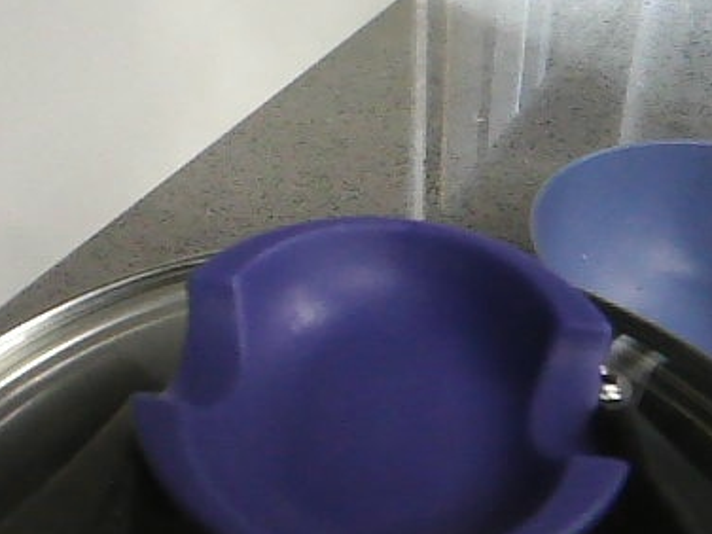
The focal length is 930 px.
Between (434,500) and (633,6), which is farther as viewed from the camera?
(633,6)

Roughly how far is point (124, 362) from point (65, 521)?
0.364 feet

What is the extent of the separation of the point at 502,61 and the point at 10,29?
0.349 metres

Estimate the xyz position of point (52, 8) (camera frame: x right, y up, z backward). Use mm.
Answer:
(-133, 113, -408)

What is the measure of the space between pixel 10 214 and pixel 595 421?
35.8 centimetres

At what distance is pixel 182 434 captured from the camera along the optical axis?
10.8cm

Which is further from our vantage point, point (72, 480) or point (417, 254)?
point (417, 254)

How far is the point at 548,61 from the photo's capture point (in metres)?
0.636

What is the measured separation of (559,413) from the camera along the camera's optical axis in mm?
116

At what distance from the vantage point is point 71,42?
0.424m

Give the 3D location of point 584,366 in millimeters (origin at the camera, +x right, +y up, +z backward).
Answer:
(29, -13, -119)

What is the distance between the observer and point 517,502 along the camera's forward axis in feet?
0.360

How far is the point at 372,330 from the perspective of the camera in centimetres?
12.9

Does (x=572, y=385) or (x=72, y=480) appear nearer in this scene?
(x=72, y=480)

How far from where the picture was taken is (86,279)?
0.439 m

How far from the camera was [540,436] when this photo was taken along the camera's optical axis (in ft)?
0.375

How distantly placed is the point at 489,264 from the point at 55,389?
10.0 cm

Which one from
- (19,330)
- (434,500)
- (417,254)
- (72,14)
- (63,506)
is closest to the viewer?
(63,506)

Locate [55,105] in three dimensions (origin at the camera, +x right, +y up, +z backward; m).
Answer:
(-0.136, 0.073, -0.425)

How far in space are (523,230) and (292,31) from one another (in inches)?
8.82

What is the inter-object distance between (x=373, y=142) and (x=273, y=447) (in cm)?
44.2

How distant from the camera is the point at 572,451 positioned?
0.113 metres

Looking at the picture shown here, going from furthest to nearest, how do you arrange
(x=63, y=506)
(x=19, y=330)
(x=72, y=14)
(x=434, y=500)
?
(x=72, y=14)
(x=19, y=330)
(x=434, y=500)
(x=63, y=506)
